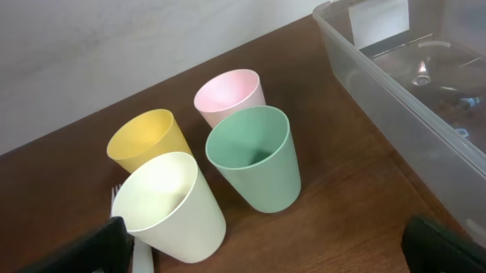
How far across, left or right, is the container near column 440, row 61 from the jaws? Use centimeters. Approximately 21.9 centimeters right.
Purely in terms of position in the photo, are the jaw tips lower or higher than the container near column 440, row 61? The jaw tips are lower in the photo.
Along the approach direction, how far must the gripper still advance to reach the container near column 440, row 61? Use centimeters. About 29.7 centimeters along the axis.
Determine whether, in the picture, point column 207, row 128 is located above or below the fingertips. Point column 207, row 128 appears above the fingertips in the picture.
